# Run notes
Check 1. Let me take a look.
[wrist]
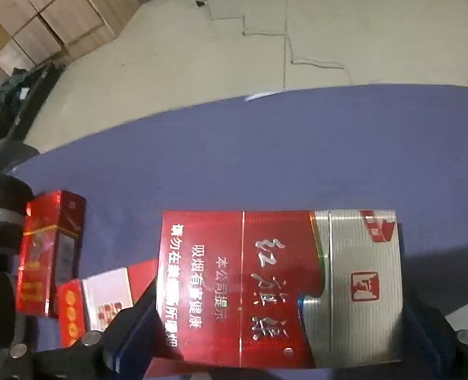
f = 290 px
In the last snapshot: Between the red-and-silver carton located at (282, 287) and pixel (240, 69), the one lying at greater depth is pixel (240, 69).
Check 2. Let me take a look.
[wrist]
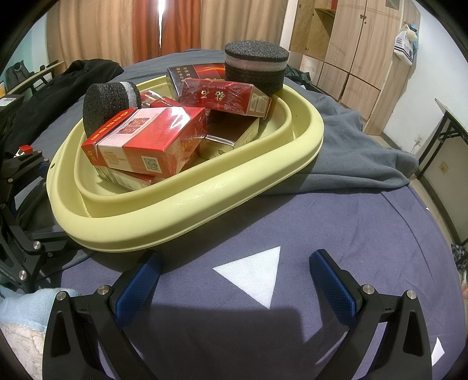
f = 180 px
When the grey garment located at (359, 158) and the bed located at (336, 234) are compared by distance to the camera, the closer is the bed.
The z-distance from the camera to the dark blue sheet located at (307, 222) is 13.3 cm.
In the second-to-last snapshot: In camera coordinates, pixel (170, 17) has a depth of 140.0 cm.
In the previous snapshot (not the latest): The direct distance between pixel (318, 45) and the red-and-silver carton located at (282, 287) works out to 108.7 cm.
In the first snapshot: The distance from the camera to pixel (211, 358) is 8.9 cm.
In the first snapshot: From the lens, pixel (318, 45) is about 97.0 cm away.
